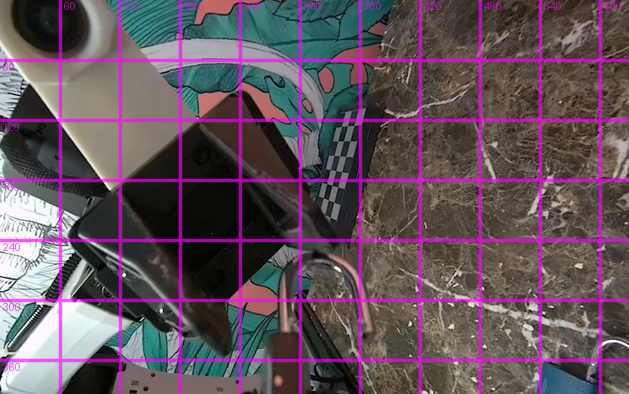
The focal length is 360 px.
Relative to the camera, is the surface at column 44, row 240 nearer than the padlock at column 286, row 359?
Nope
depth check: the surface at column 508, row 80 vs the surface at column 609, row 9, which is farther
The surface at column 508, row 80
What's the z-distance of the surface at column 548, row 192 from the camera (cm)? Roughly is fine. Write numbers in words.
Thirty-five centimetres
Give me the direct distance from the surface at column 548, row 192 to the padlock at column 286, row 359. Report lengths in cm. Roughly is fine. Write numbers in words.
Thirty-five centimetres
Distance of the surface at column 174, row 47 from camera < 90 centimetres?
Yep
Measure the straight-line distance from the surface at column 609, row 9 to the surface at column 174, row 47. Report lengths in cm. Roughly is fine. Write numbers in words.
Sixty-one centimetres
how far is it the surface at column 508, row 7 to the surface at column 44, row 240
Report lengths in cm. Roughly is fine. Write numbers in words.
Eighty-one centimetres
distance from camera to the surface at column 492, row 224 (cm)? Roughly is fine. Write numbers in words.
Forty centimetres
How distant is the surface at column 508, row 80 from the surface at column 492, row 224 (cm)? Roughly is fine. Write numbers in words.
Fifteen centimetres
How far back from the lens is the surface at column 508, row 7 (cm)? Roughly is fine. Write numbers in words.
Forty-five centimetres
